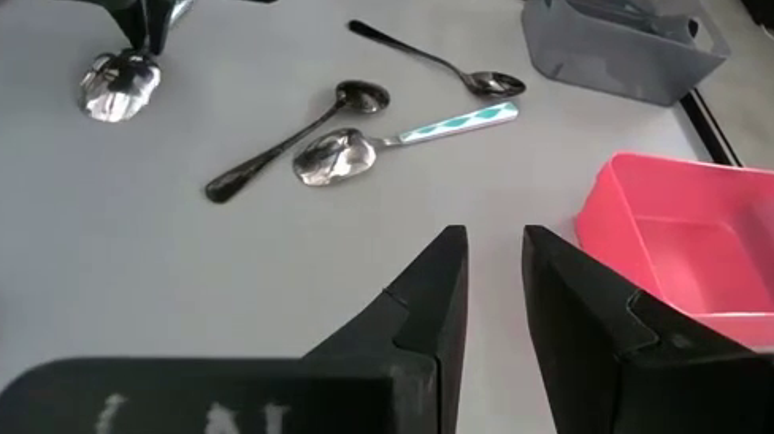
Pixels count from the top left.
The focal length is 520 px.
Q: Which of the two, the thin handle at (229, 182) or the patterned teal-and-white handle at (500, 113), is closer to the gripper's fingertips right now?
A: the thin handle
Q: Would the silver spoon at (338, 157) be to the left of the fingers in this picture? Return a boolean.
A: true
